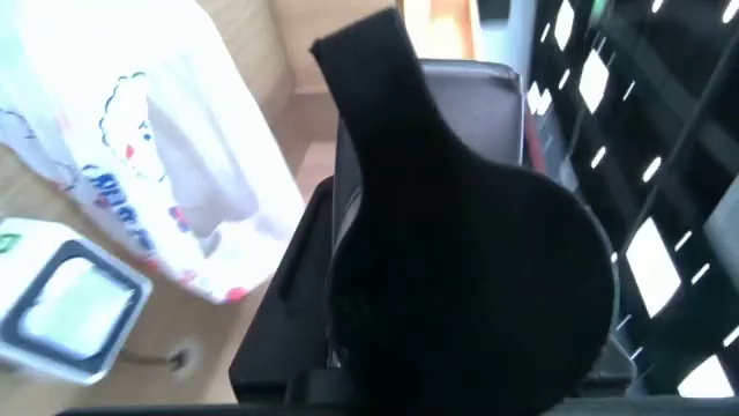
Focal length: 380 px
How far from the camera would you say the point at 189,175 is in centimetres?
Looks like 49cm.

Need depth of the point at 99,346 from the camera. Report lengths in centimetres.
It's 31cm away.

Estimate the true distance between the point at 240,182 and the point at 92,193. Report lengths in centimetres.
Approximately 18cm.

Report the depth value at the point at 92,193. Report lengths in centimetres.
It's roughly 33cm from the lens.

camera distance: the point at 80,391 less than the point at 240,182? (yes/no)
Yes.

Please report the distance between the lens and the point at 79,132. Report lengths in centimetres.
Estimated at 29cm.

